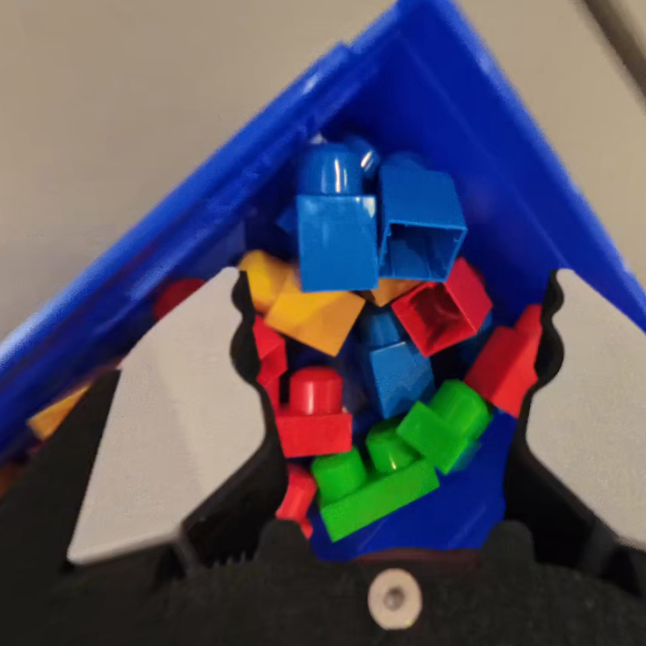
Prompt: Compare the point at (392,160) with the blue bin at (487,95): which one is closer to the camera?
Response: the blue bin at (487,95)

Prompt: What's the z-distance of the point at (607,245) from the camera in mm?
Response: 149 millimetres

Prompt: Depth of the point at (465,180) from the viewer in mm?
Response: 181 millimetres

Prompt: Could you work out the distance between the point at (465,180) and the point at (541,532) in mm?
Response: 153 millimetres

Prompt: Tell me the distance from the camera to the point at (191,385). In mm, please.
Response: 89 millimetres

Prompt: What's the z-distance of the point at (328,226) from the camera in mm?
Response: 167 millimetres

